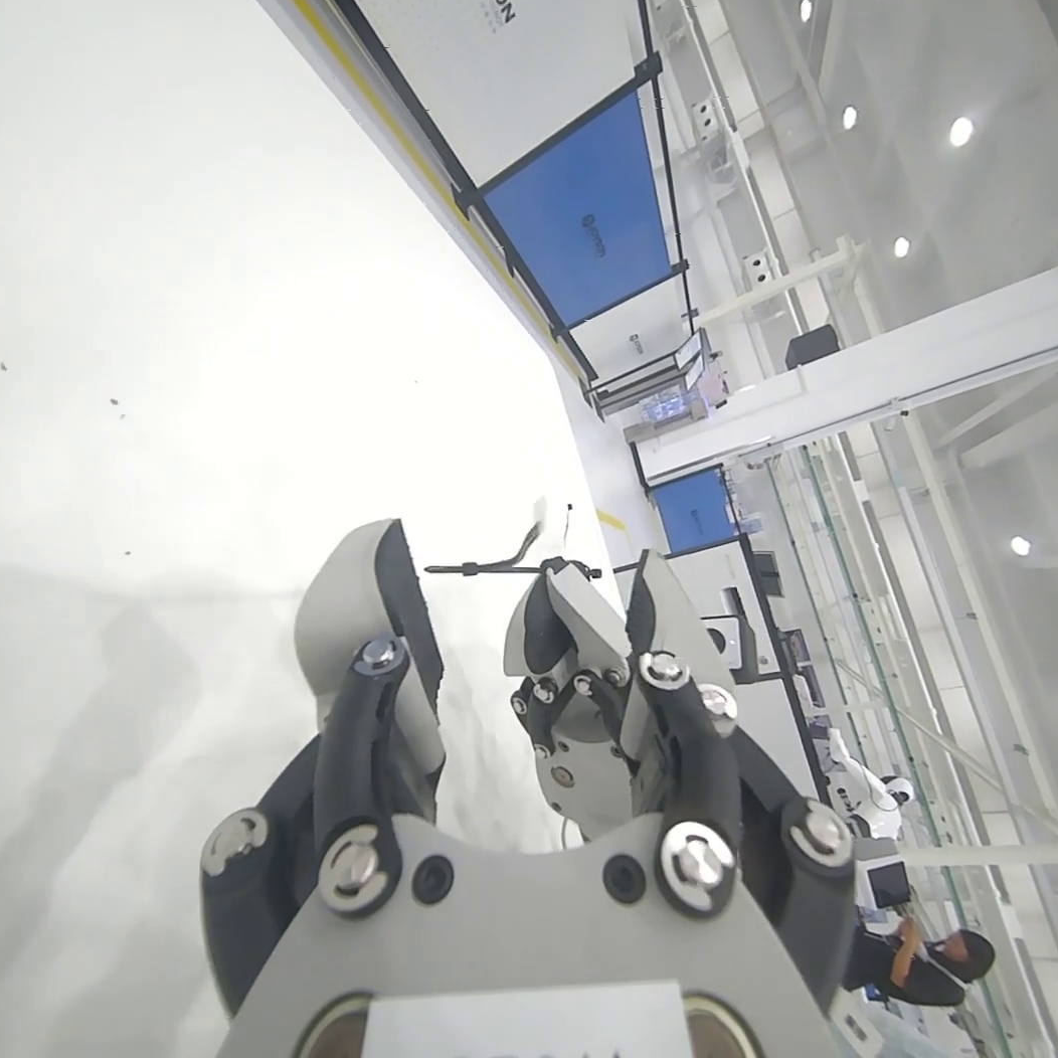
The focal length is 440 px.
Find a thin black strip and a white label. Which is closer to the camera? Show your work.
Thin black strip: at (650, 67), depth ~ 156.6 cm
White label: at (604, 1019), depth ~ 4.7 cm
Depths: 4.7 < 156.6
Closer to the camera: white label
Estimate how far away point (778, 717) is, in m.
1.014
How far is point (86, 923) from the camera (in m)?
0.108
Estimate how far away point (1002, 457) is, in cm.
333.7
